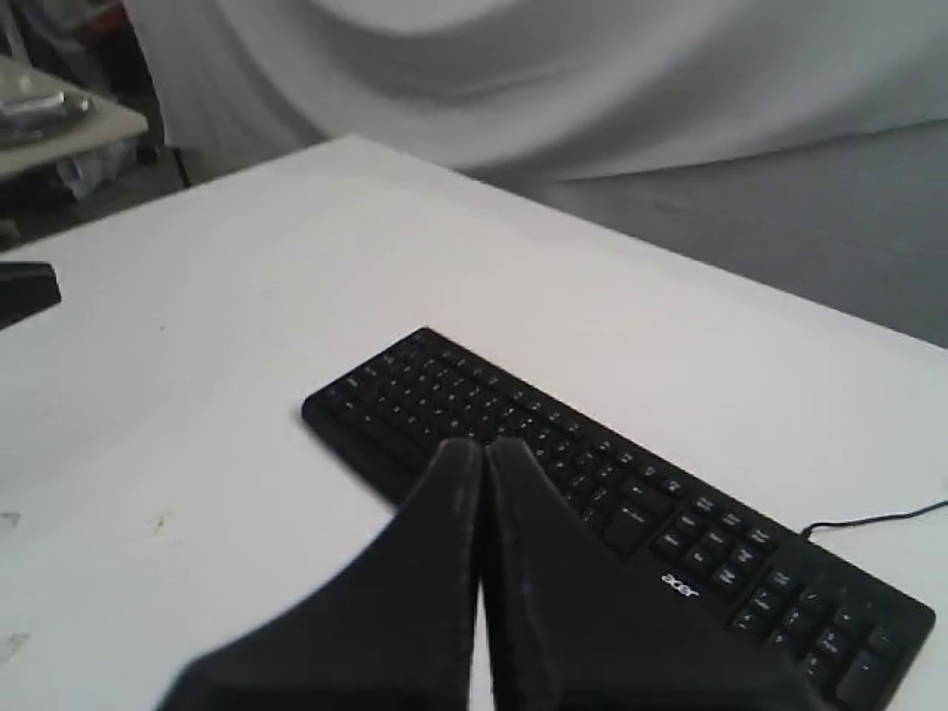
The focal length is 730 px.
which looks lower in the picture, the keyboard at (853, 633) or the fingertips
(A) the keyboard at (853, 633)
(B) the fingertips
(A) the keyboard at (853, 633)
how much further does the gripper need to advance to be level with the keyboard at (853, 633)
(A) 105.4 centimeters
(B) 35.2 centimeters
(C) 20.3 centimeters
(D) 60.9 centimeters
(C) 20.3 centimeters
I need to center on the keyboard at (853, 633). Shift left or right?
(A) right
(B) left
(A) right
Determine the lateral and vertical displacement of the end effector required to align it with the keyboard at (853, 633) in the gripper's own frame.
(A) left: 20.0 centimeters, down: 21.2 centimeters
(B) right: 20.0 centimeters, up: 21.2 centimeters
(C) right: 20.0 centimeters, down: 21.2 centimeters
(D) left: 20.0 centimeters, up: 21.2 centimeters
(C) right: 20.0 centimeters, down: 21.2 centimeters
